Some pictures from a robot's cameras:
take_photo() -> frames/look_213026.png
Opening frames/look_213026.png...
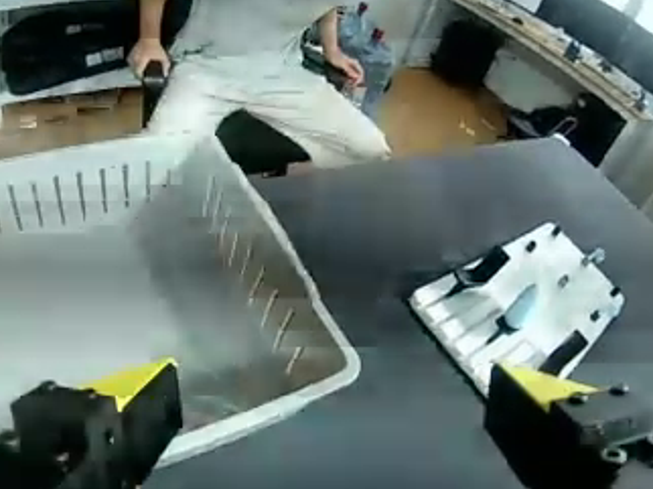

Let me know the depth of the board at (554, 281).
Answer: 45.4 cm.
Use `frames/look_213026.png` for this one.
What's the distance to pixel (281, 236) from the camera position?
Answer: 28.4 cm.
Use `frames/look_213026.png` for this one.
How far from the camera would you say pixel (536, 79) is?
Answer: 252.3 cm.
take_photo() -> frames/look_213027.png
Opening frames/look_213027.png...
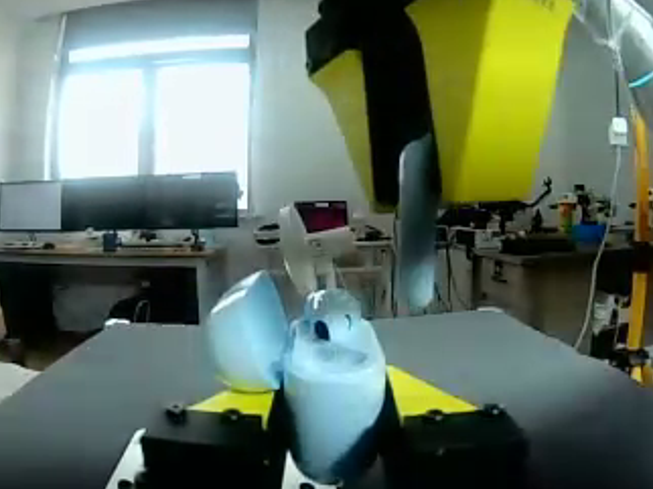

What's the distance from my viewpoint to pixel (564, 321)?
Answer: 146.7 cm.
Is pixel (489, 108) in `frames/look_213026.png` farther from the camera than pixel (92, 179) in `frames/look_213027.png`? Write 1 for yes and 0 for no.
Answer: 1
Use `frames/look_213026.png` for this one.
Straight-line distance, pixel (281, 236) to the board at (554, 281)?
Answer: 34.8 cm.
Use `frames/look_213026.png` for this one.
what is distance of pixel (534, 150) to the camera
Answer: 72.6 cm.
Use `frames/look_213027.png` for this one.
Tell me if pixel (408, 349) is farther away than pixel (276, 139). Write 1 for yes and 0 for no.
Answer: 0
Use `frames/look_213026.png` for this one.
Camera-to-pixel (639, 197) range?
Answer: 215.7 cm.
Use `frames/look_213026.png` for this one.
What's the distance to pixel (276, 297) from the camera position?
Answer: 29.0 cm.
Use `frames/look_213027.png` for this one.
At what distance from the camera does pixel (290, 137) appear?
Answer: 272.4 cm.
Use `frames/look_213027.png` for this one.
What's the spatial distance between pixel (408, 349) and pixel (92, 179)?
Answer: 242.6 cm.
